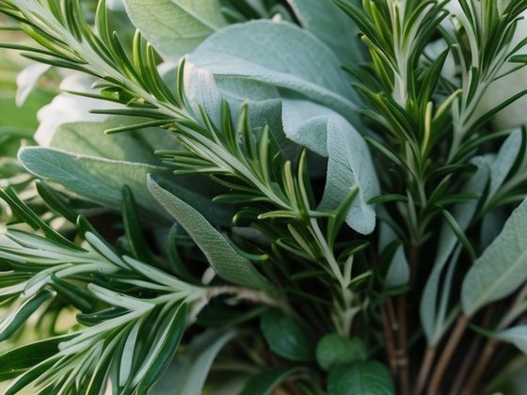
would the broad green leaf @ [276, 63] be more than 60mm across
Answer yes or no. No
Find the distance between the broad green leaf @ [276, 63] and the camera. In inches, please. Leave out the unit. 21.6
